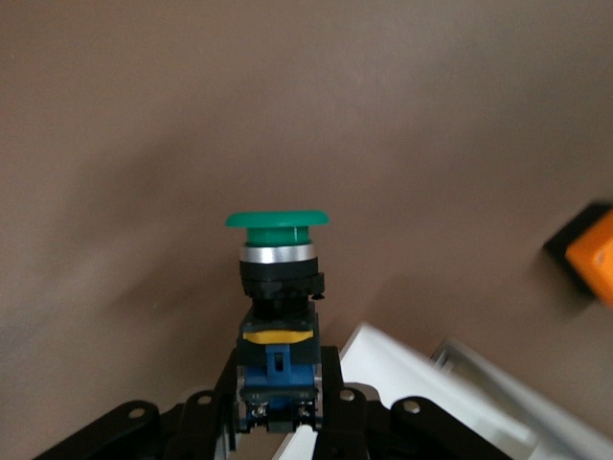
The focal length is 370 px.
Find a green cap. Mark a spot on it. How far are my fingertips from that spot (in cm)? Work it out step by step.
Where the fingertips would meet: at (284, 366), depth ≈ 16.4 cm
Green cap: at (277, 221), depth ≈ 12.7 cm
Ahead = object depth - fingertip depth = 12.7 - 16.4 = -3.7 cm
Right of the fingertips ≈ 0.0 cm
Down from the fingertips ≈ -6.3 cm
Distance = √(ahead² + right² + down²) = √((-3.7)² + 0.0² + (-6.3)²) = 7.3 cm
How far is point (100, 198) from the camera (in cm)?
34.1
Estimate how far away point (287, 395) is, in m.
0.126
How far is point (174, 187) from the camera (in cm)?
34.5
